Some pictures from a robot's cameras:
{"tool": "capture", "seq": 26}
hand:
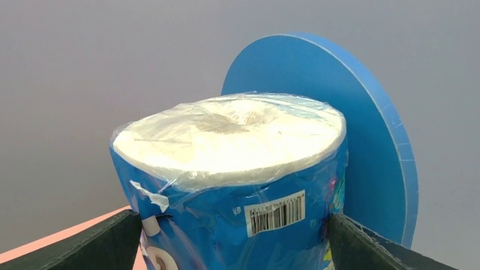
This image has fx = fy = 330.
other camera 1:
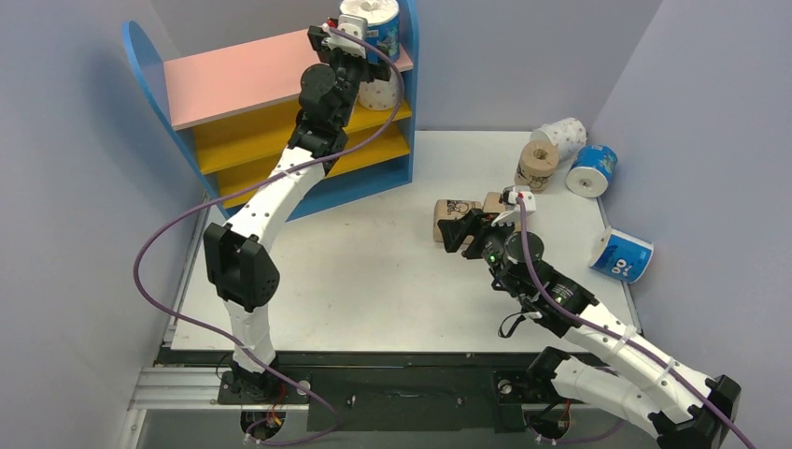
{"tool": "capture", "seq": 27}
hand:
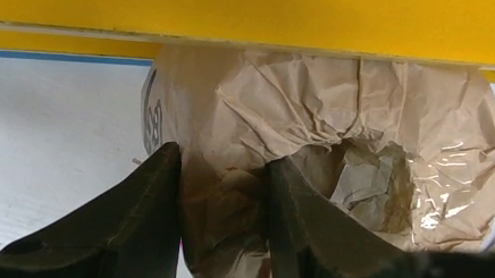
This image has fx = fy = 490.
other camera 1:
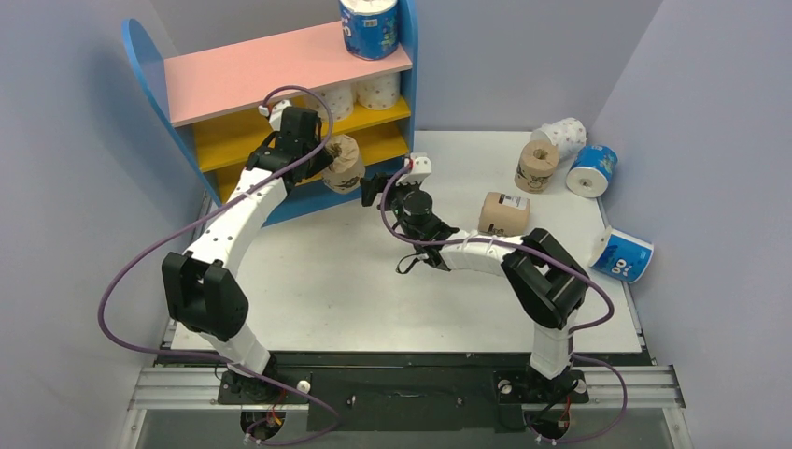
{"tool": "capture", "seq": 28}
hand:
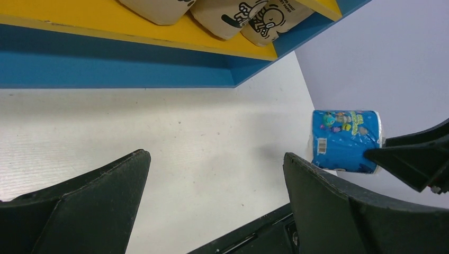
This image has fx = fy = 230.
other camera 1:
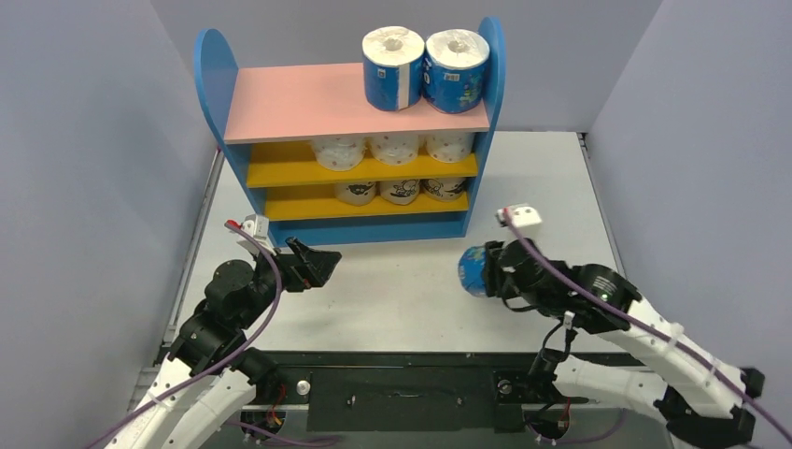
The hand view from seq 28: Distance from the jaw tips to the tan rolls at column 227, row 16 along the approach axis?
~23.6 centimetres.
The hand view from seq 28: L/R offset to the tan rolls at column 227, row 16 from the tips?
Right by 0.9 centimetres.
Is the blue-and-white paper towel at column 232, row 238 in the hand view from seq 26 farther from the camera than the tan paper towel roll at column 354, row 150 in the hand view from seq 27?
No.
